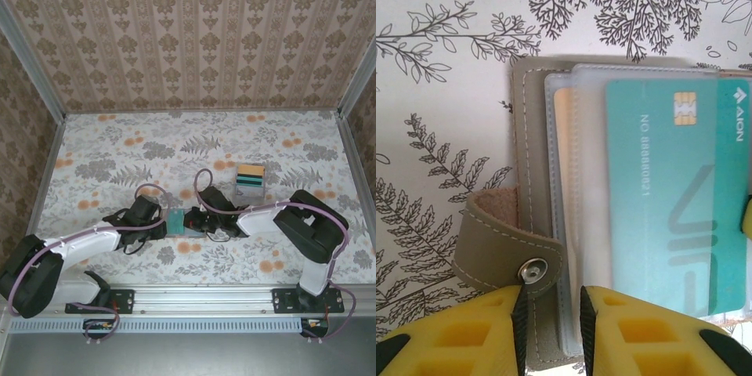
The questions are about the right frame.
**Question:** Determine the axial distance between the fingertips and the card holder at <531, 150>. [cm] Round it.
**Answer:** 3

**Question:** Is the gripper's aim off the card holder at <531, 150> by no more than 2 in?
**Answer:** yes

